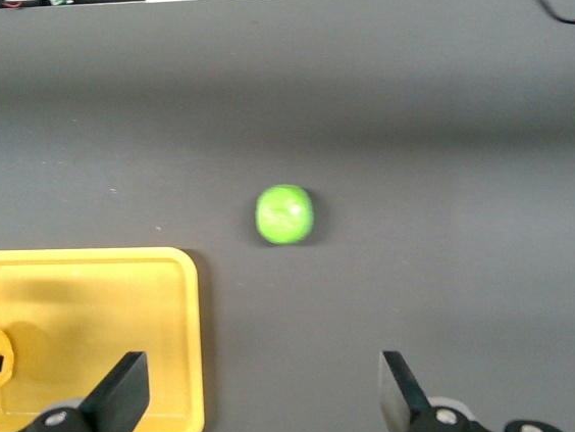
**Question:** Is the tray at column 183, row 348 nearer than 100 centimetres to the camera or not? True or false?
**Answer:** True

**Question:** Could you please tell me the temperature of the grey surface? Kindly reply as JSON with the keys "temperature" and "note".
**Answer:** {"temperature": null, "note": "The temperature can't be told from a photo."}

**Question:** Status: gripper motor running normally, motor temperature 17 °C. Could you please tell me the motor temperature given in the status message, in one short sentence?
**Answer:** The motor temperature is 17 °C.

**Question:** If I'm looking through this camera, how far away is the spot at pixel column 125, row 328 in centimetres? No need to be exact.
**Answer:** 54 centimetres

**Question:** What's the spatial distance between the apple at column 284, row 214 and the tray at column 183, row 348 in centimetres? No need to be exact.
**Answer:** 24 centimetres

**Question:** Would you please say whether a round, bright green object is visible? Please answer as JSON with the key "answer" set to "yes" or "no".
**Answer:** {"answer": "yes"}

**Question:** depth of the apple at column 284, row 214
Answer in centimetres. No need to be exact.
**Answer:** 45 centimetres

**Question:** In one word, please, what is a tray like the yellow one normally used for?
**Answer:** Holding

